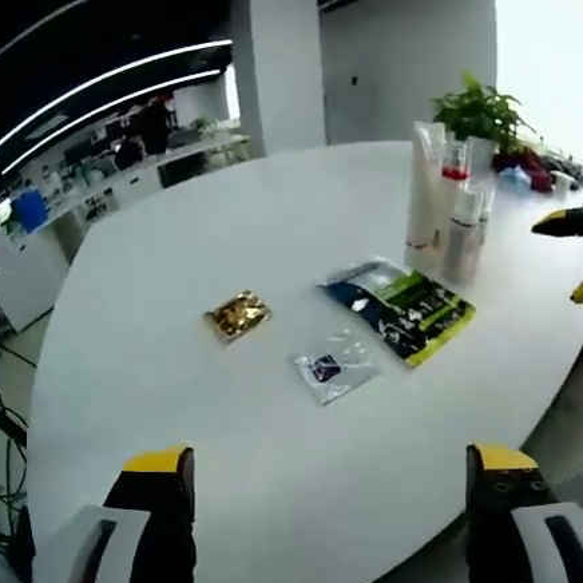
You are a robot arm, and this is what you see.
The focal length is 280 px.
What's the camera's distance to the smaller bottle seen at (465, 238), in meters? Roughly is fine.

0.28

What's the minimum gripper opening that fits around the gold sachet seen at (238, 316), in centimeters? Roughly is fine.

6

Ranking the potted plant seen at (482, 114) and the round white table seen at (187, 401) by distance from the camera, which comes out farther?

potted plant

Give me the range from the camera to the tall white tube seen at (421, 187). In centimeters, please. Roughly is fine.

27

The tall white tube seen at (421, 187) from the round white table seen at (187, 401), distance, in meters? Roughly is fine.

0.33

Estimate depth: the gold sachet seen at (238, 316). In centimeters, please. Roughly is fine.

31

